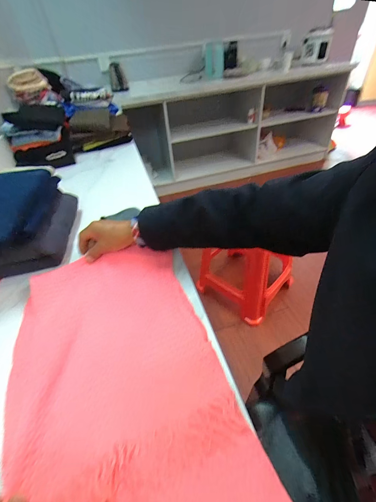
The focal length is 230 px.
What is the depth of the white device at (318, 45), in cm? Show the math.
Endpoints: (317, 28), (317, 63)
Real size ≈ 17.2 cm
Apparent size = 63 − 28 = 35 px
Distance = focal length × real size / apparent size = 230 × 17.2 / 35 = 113.0 cm
